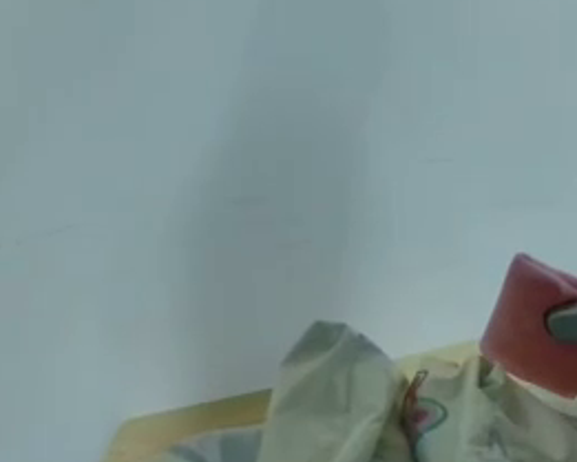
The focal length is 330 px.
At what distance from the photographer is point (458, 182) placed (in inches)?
19.13

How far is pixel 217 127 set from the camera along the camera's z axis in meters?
0.458

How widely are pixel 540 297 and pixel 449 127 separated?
0.390m

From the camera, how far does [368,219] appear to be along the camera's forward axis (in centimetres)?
47.3

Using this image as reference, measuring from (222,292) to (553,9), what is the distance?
80.3cm

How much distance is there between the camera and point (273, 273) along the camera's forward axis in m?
0.462

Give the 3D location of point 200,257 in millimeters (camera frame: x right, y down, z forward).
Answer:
(-110, 31, 454)

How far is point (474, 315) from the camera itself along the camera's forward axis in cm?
48.7

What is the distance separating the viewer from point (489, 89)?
19.37 inches

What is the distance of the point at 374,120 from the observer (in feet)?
1.560

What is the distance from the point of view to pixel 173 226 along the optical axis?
452mm

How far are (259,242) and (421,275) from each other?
0.237 meters

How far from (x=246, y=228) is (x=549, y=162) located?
53.8 cm

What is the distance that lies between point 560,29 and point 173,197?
2.481 ft

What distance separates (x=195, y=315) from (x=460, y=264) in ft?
1.295

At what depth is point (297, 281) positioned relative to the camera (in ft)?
1.522

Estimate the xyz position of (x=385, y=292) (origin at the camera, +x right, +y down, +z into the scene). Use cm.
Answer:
(13.7, 8.9, 47.5)

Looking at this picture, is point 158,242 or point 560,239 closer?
point 158,242

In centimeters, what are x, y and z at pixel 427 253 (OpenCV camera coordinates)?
(20.5, 2.8, 48.0)
